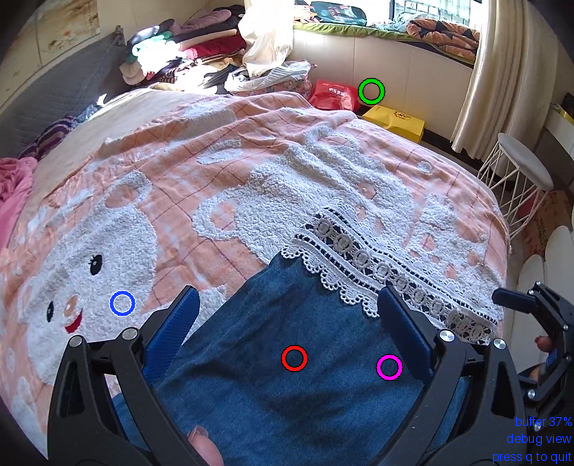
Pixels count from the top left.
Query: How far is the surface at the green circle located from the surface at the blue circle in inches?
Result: 64.1 in.
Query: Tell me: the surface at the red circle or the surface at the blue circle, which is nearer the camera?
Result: The surface at the red circle.
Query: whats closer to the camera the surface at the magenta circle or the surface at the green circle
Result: The surface at the magenta circle.
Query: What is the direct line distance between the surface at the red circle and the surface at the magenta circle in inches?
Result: 2.7 in.
